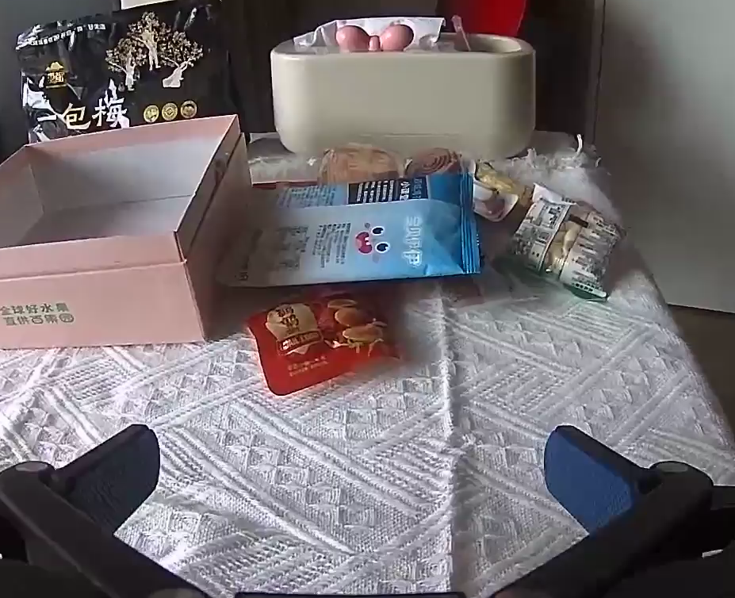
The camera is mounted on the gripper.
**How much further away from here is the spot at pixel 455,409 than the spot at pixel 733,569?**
0.213m

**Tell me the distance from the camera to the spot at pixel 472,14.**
0.752m

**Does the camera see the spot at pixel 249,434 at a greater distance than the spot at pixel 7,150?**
No

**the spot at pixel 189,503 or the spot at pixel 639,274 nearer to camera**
The spot at pixel 189,503

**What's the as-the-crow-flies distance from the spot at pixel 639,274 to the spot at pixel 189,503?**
0.297m

